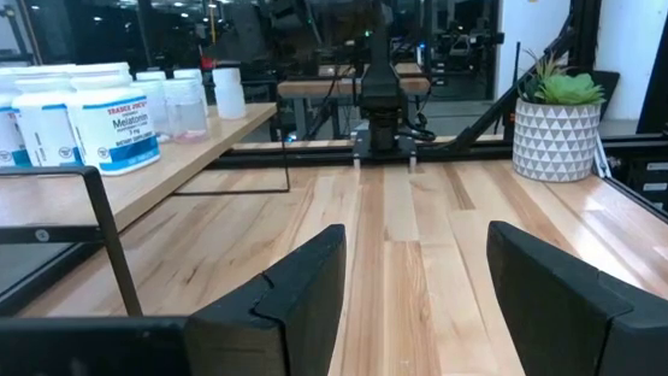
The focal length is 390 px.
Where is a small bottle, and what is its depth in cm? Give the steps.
Location: (181, 88)
Edges: (169, 112), (202, 107)
Span in the image = √((202 − 169)² + (112 − 107)²) = 33 px
Real span ≈ 3.2 cm
Distance from the camera = focal length × real span / span in the image = 390 × 3.2 / 33 = 37.8 cm
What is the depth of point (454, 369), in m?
0.299
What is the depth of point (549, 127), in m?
0.614
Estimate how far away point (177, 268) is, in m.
0.445
